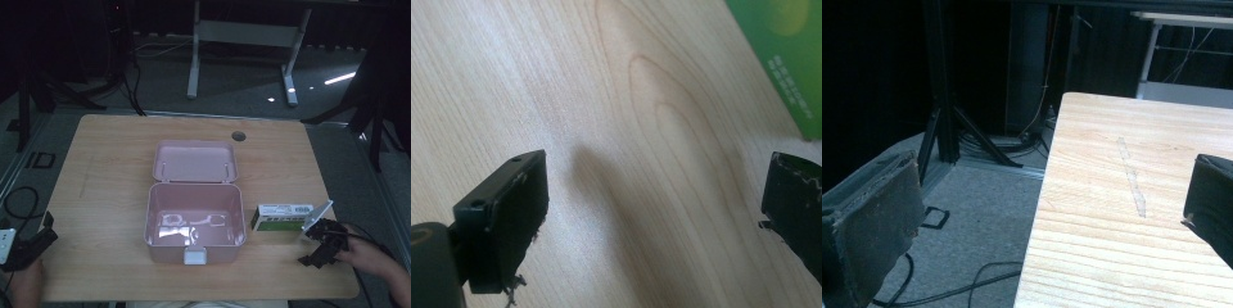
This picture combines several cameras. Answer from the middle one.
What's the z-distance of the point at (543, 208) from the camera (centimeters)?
9.6 centimeters.

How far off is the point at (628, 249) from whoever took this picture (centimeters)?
11.8 centimeters.

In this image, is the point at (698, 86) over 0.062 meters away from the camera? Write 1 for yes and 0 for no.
1

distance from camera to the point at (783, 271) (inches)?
4.3 inches.

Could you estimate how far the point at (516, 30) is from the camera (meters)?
0.121 meters.

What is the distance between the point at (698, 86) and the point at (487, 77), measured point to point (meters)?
0.090 meters.

